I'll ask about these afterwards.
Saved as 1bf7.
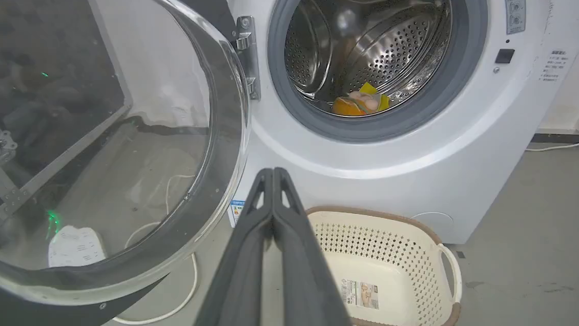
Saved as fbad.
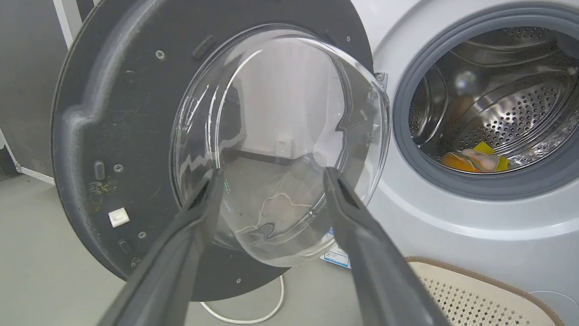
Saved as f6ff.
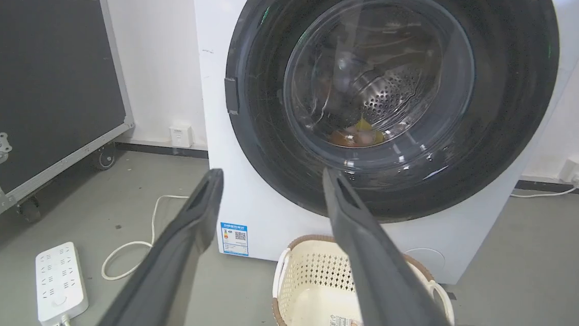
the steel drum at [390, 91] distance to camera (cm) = 45.9
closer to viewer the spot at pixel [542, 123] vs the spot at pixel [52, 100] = spot at pixel [542, 123]
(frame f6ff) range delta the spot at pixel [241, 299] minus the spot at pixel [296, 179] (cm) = 10.3
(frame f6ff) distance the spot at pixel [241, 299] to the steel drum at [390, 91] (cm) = 56.7
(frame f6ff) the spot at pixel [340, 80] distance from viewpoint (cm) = 46.2
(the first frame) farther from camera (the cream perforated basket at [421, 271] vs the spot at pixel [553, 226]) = spot at pixel [553, 226]
